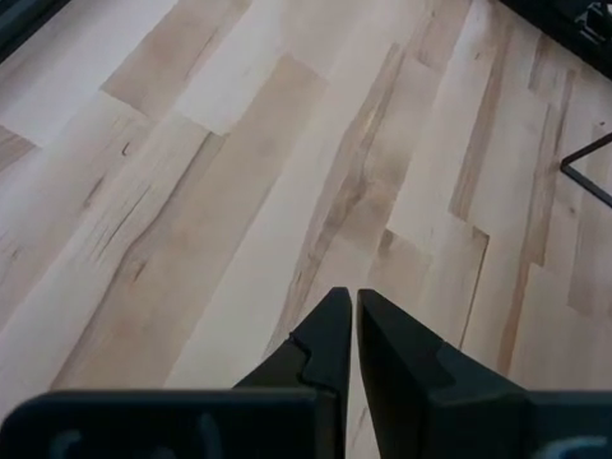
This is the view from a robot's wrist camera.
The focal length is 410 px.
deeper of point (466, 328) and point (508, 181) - point (508, 181)
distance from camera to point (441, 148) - 0.353 m
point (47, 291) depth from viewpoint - 0.231 m
